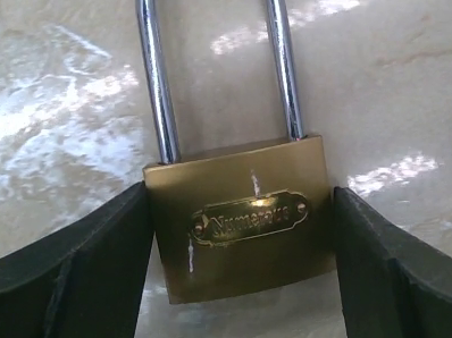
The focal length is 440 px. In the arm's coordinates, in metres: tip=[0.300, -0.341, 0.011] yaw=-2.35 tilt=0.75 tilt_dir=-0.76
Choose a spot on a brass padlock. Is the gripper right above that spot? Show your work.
Brass padlock: pixel (241, 213)
Where the gripper would land: (242, 198)
Offset right in the picture ≈ 0.001 m
Offset up in the picture ≈ -0.002 m
Picture right, in the arm's axes = (cos(yaw), sin(yaw)) = (cos(-2.35), sin(-2.35)) = (-0.703, -0.711)
Picture up, in the arm's axes = (-sin(yaw), cos(yaw)) = (0.711, -0.703)
Move = offset right × picture right + offset up × picture up = 0.001 × (-0.703, -0.711) + (-0.002) × (0.711, -0.703) = (-0.002, 0.001) m
Target = tip + move = (0.300, -0.341) + (-0.002, 0.001) = (0.298, -0.340) m
Distance to move = √((-0.002)² + 0.001²) = 0.002 m
Lined up (within 0.02 m)? 0.002 < 0.02, so yes
